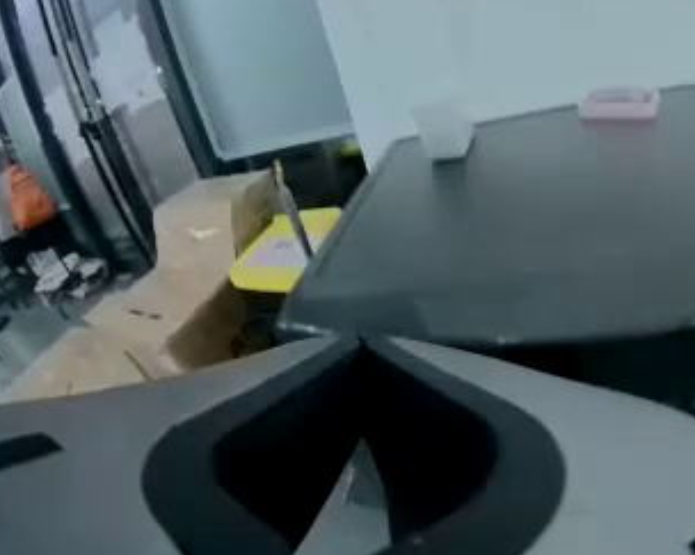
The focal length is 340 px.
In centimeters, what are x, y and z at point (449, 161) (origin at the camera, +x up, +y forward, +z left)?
(15.8, 44.9, -14.3)

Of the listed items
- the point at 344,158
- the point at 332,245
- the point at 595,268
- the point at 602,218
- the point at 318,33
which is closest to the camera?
the point at 595,268

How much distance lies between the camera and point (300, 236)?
59.6 cm

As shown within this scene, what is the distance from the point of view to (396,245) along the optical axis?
33.0 centimetres

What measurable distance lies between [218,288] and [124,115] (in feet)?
4.32

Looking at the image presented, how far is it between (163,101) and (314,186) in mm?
877

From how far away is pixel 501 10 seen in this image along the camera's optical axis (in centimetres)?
60.6

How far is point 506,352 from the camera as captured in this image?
0.20 meters

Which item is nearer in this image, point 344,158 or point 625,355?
point 625,355

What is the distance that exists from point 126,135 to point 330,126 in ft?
4.20

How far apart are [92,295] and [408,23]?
2861 mm

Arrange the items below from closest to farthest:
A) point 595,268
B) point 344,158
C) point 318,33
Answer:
point 595,268, point 318,33, point 344,158

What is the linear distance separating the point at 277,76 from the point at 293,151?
1.274 feet

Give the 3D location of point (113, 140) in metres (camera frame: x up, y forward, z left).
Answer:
(0.717, 1.727, 1.410)

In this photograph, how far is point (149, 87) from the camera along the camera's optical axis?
1.42 m

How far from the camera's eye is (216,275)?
1.14m

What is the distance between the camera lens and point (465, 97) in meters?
0.79

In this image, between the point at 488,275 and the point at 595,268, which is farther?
the point at 488,275

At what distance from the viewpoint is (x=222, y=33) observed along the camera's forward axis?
115.5 cm

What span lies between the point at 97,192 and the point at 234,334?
1.84 m

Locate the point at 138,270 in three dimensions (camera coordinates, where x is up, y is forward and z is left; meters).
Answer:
(-0.020, 2.466, 1.568)

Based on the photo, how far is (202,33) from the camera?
1.18 metres
